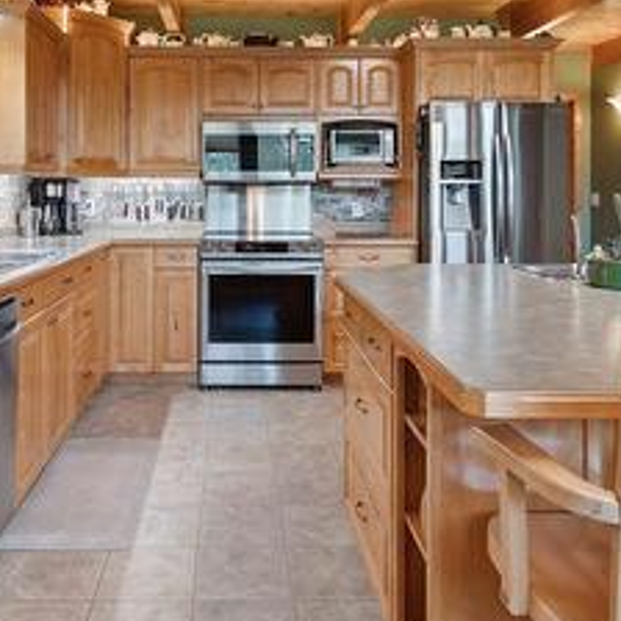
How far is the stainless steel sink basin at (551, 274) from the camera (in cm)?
241.6
